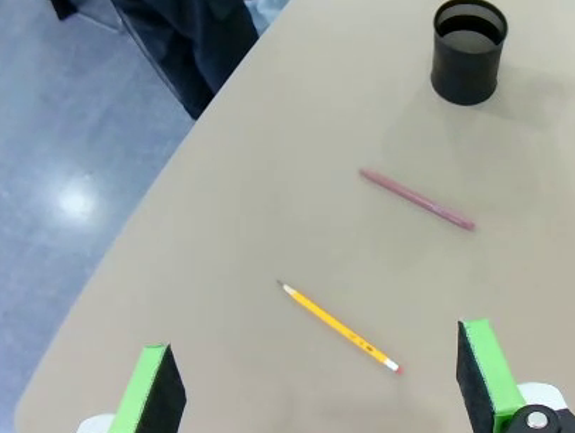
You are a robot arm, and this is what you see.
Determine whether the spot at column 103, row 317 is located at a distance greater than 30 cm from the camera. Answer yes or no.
Yes
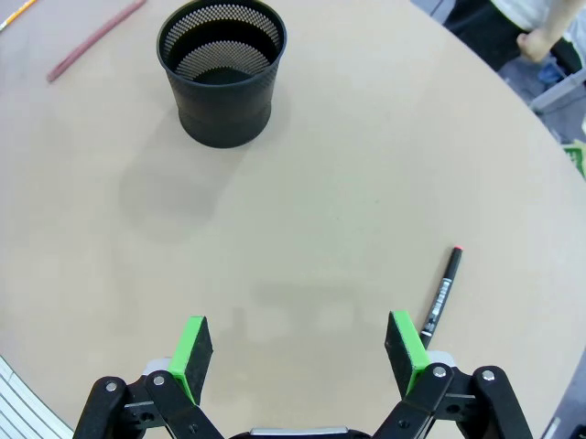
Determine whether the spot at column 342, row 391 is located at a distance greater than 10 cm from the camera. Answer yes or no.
Yes
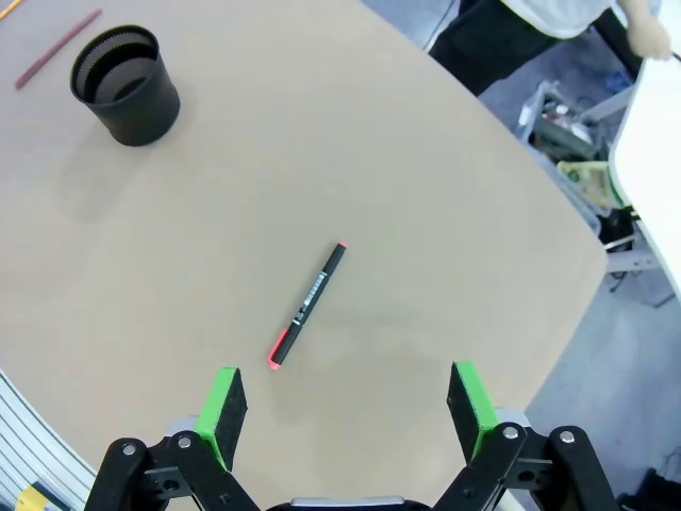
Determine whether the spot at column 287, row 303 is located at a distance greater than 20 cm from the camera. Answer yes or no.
Yes
